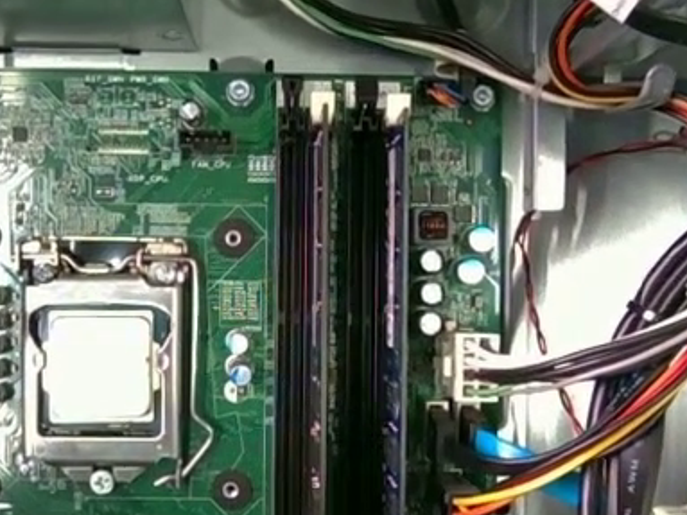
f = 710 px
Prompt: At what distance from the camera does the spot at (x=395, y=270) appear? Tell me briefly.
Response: 7.9 inches from the camera.

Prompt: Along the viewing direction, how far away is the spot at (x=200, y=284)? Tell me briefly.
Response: The camera is 8.3 inches from the spot at (x=200, y=284).

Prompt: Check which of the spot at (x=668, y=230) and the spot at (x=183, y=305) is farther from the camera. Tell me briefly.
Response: The more distant is the spot at (x=668, y=230).

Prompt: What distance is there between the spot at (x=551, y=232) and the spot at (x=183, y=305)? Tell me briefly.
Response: roughly 4.7 inches

